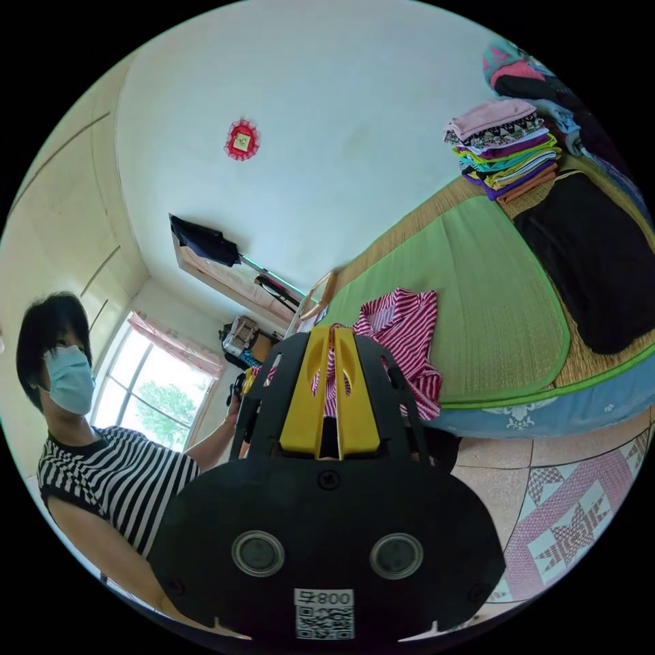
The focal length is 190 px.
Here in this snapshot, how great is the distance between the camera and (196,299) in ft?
10.30

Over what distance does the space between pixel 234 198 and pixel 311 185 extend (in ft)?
2.26

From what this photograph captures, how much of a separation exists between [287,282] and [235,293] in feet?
4.08

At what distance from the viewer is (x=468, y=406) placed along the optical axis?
0.31m

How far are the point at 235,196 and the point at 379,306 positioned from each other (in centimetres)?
141.8

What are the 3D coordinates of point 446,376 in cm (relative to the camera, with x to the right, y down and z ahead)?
(27.9, 10.7, 39.5)

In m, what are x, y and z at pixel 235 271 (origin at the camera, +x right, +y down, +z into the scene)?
(-1.167, -0.742, 2.156)

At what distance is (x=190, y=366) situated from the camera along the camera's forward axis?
310.3cm

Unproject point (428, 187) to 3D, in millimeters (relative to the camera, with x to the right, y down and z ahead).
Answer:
(574, -821, 821)

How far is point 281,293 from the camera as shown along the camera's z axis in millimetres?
2031

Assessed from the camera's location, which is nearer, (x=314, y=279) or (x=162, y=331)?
(x=314, y=279)

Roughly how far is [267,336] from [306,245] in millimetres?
2304

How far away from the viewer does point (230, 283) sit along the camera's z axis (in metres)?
2.52

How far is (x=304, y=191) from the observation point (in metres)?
1.07

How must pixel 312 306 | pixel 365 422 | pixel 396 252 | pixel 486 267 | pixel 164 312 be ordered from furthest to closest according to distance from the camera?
1. pixel 164 312
2. pixel 312 306
3. pixel 396 252
4. pixel 486 267
5. pixel 365 422

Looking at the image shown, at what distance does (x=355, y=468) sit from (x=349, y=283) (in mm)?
1314

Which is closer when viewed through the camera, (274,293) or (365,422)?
(365,422)

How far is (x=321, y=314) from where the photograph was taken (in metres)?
1.49

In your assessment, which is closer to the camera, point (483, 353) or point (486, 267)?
point (483, 353)

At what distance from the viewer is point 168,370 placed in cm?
296.5

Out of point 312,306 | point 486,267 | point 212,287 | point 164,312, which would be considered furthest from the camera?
point 164,312

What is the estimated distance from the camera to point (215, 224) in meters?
1.50

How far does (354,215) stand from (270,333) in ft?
8.89
